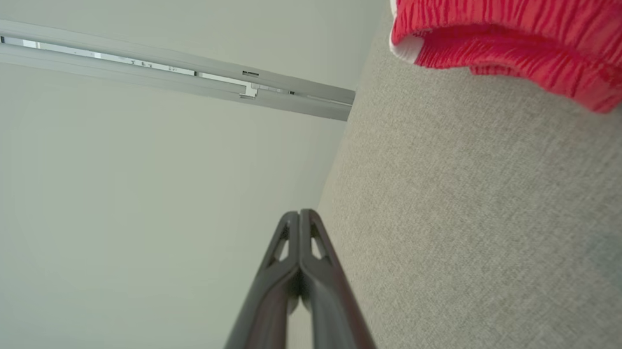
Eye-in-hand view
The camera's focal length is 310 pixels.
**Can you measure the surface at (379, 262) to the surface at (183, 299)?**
82.9 cm.

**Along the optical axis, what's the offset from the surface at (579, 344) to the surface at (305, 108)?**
57.9 cm.

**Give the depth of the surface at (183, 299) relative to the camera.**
88.8 cm.

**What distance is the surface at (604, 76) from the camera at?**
10.3 cm.

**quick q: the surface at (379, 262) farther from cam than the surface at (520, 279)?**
Yes.

